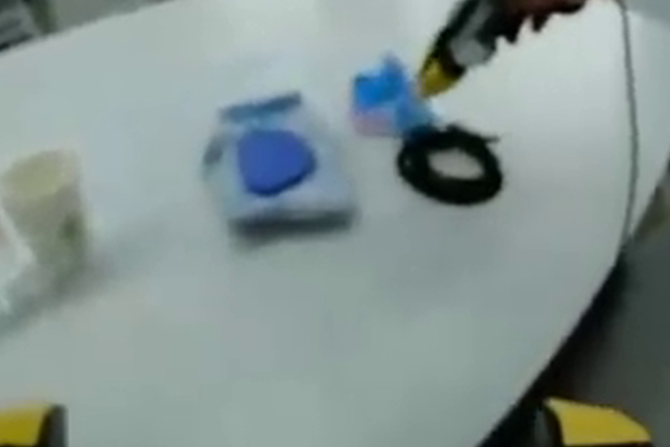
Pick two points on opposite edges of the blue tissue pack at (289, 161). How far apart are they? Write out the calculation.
True size ≈ 12.4 cm
Endpoints: (207, 178), (335, 152)
Size in the image = √((335 − 207)² + (178 − 152)²) = 131 px
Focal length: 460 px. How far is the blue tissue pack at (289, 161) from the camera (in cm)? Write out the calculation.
Distance from the camera = focal length × true size ÷ size in the image = 460 × 12.4 ÷ 131 = 43.5 cm
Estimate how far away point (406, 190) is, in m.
0.406
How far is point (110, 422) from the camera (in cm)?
23.8
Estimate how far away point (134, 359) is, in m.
0.273
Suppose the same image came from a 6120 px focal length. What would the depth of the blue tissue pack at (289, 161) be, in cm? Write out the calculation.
Distance from the camera = focal length × true size ÷ size in the image = 6120 × 12.4 ÷ 131 = 579.3 cm
